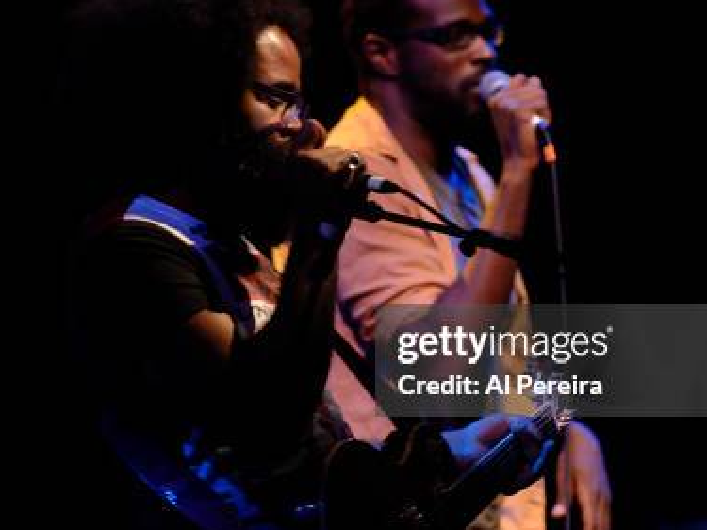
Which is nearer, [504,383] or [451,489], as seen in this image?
[451,489]

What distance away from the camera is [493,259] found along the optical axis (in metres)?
5.60

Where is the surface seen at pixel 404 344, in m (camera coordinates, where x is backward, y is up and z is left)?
(-5.63, -0.16, -0.10)

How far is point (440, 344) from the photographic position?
220 inches

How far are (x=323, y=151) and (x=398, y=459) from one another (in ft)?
1.86

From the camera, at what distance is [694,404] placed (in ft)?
24.9

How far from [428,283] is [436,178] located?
30.6 inches

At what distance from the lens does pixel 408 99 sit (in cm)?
661

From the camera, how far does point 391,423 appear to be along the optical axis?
5544 millimetres

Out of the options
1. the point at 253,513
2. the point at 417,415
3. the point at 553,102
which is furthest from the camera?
the point at 553,102

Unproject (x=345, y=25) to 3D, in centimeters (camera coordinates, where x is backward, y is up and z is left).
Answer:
(-700, 61, 2)

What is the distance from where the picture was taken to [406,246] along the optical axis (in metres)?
5.90

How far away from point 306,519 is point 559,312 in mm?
2583

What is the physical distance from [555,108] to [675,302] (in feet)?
2.69

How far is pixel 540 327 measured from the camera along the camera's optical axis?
21.5 feet

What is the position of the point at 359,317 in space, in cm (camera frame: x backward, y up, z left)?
(-583, -11, -1)

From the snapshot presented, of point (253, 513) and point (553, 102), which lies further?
point (553, 102)

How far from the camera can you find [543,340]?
6198mm

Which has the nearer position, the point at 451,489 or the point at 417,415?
the point at 451,489

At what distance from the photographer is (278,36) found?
16.9 feet

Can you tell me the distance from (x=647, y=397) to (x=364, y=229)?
1270 millimetres

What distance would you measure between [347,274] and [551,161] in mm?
560

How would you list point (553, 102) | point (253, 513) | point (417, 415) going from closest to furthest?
point (253, 513), point (417, 415), point (553, 102)
